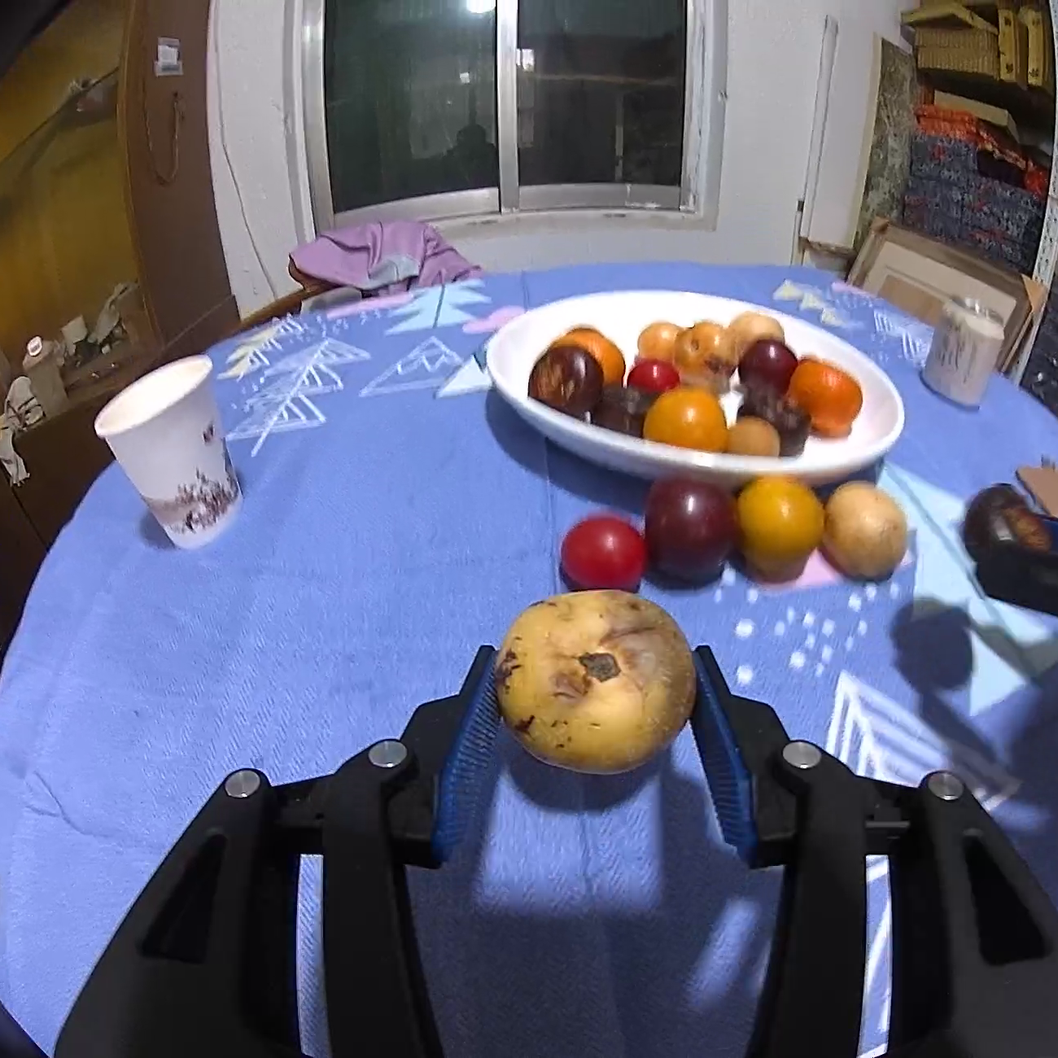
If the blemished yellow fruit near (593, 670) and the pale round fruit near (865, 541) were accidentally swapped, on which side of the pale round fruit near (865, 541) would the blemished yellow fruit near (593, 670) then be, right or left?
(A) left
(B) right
(B)
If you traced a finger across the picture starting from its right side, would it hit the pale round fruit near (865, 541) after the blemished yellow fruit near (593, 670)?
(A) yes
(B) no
(B)
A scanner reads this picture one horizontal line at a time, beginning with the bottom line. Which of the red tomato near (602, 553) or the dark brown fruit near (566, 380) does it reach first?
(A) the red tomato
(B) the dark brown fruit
(A)
